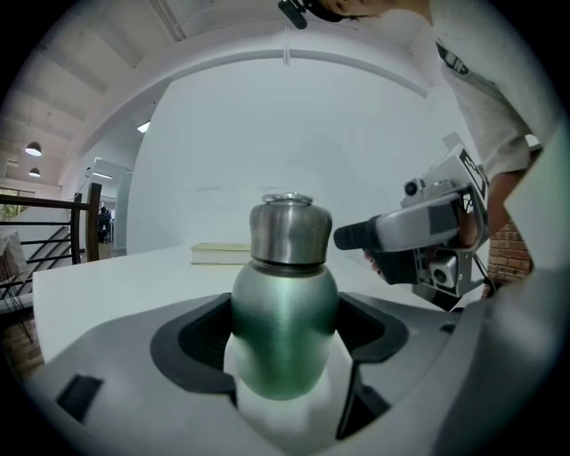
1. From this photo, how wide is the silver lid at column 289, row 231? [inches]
2.1 in.
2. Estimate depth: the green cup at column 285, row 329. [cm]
6.6 cm.
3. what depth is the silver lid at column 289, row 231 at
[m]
0.075 m.
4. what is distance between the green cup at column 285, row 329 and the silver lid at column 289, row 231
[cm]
5.7 cm.
